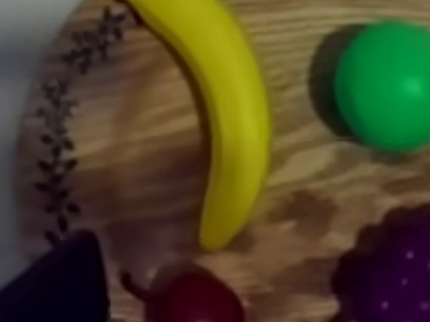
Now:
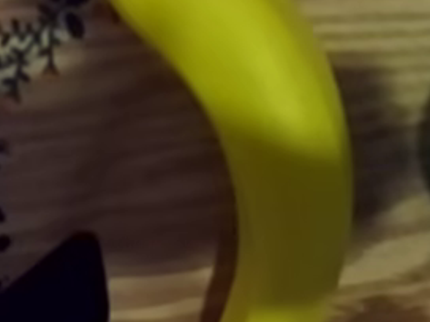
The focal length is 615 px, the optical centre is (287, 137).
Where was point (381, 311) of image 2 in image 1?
[305, 201]
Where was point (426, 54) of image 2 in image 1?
[305, 40]
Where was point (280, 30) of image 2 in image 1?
[224, 15]
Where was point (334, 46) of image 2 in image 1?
[255, 39]
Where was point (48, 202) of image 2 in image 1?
[101, 135]
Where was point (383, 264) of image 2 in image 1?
[301, 168]
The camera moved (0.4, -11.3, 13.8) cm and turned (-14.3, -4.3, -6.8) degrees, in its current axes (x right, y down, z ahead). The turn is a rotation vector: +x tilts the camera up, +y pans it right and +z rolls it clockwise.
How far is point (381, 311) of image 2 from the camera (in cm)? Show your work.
Match in image 1: (305, 201)
Lens distortion: too large to triangulate
Depth ≈ 21.7 cm
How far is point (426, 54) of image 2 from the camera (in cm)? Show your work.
Match in image 1: (305, 40)
Lens distortion: small
Corrected for the turn = (305, 40) rotated by (14.3, 4.3, 6.8) degrees = (377, -122)
Parallax in y = -122 - 54 = -176 px
Pixels from centre = -122 - 137 = -259 px
Depth = (focal length · move down - pixels from centre · move ahead) / parallax = (615 · (-11.3) - (-259) · 13.8) / (-176) = (-6949.5 - (-3574.2)) / (-176) = -3375.3 / (-176) = 19.2 cm
